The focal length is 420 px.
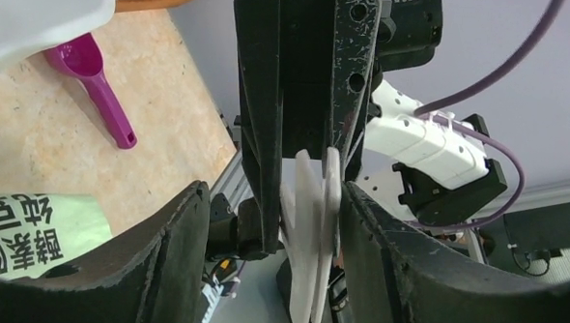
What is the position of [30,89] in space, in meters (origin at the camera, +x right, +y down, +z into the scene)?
(-0.294, -0.083, 0.465)

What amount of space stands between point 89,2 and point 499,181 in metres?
0.466

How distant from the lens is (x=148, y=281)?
0.077 m

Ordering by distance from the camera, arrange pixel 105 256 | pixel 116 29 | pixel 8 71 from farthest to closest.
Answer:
pixel 116 29 → pixel 8 71 → pixel 105 256

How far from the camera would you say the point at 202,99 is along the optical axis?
2.640 feet

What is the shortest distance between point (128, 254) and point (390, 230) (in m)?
0.058

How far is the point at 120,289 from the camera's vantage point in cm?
6.3

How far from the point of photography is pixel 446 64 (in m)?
0.766

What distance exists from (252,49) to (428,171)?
316 mm

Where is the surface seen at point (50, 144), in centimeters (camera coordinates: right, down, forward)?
(-27.3, -2.0, 47.5)

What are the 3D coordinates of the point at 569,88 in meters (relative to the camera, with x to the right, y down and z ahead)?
(0.493, -0.127, 0.724)

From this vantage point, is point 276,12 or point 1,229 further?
point 1,229

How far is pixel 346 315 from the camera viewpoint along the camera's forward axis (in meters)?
0.993

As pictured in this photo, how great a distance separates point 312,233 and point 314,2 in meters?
0.119

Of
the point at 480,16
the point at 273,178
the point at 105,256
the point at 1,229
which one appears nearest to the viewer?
the point at 105,256

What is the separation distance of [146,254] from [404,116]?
1.174 ft

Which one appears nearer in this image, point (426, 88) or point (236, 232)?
point (236, 232)

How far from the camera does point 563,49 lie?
69.6 centimetres

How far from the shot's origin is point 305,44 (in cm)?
21.6

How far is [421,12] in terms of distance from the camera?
0.279 meters

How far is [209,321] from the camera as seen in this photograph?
2.153 ft

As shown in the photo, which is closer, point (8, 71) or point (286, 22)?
point (286, 22)

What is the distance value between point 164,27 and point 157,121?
0.646 ft
